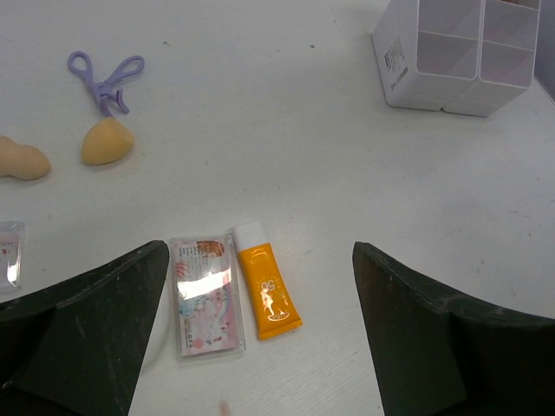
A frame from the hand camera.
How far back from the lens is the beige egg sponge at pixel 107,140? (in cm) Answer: about 33.7cm
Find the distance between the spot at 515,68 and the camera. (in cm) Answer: about 48.6cm
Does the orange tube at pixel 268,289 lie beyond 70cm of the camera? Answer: nope
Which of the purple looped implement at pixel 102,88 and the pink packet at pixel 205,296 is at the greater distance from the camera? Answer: the purple looped implement
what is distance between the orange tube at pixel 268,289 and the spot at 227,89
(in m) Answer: about 0.257m
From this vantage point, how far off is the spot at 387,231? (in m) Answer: about 0.416m
